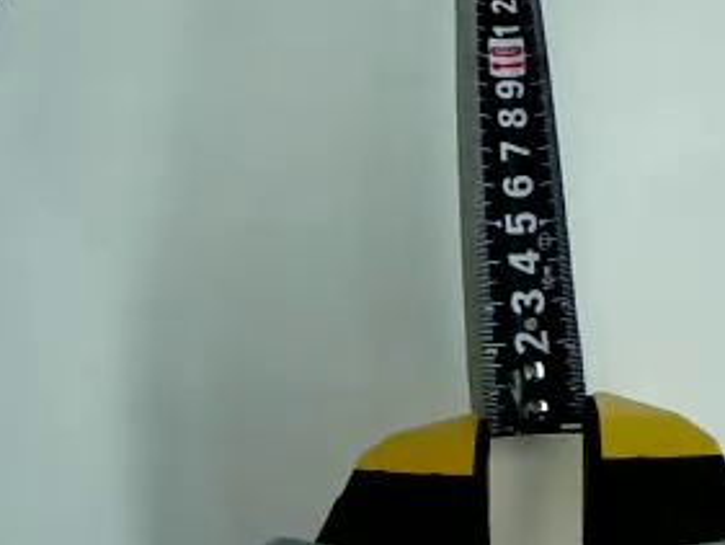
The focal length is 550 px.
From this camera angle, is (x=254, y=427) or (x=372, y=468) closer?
(x=372, y=468)

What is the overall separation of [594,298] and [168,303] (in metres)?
0.130

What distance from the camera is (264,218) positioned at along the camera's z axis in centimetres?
16.9

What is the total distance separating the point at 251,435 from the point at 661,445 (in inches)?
4.44

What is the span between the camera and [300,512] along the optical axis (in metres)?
0.149

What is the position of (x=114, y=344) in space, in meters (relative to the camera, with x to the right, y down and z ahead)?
(-0.086, 0.028, 0.174)

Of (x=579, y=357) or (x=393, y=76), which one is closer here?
(x=579, y=357)

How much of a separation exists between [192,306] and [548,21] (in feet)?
0.490

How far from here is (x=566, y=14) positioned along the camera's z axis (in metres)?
0.160

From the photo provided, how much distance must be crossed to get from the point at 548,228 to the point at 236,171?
10.2 cm

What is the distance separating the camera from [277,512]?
0.494ft

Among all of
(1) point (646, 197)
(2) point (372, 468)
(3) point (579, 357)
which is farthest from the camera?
(1) point (646, 197)

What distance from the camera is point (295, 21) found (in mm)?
183

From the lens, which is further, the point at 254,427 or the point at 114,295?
the point at 114,295

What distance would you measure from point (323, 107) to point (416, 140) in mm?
34

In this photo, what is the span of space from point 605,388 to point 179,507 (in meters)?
0.134

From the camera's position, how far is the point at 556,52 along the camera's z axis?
0.158 metres

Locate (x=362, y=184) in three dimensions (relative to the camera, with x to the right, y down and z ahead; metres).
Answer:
(0.000, -0.026, 0.163)

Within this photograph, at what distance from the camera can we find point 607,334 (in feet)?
0.453

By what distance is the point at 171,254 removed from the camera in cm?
17.4

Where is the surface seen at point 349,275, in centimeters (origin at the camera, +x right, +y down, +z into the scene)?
(-0.4, 0.1, 15.9)

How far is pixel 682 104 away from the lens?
0.144m

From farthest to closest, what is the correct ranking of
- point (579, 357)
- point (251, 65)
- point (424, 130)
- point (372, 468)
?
point (251, 65) → point (424, 130) → point (579, 357) → point (372, 468)
